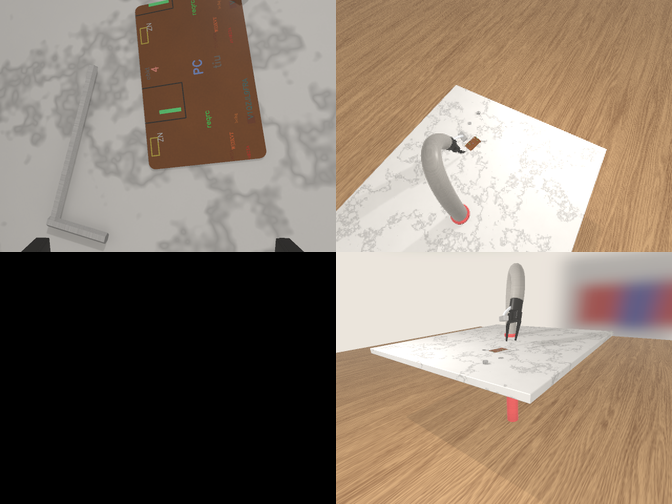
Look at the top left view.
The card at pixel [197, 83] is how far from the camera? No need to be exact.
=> 14 centimeters
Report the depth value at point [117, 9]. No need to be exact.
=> 15 centimeters
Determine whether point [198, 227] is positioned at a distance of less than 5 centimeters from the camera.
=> Nope
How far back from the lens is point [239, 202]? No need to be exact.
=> 13 centimeters
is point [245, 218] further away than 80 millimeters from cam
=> Yep
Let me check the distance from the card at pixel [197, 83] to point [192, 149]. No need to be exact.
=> 3 centimeters
